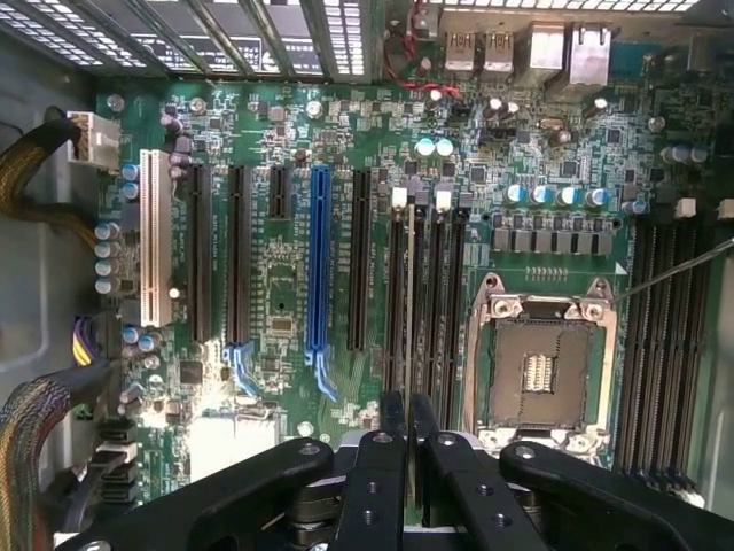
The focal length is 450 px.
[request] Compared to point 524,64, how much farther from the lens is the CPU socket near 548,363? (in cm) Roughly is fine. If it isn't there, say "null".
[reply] 3 cm
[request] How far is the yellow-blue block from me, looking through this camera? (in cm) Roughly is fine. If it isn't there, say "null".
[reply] null
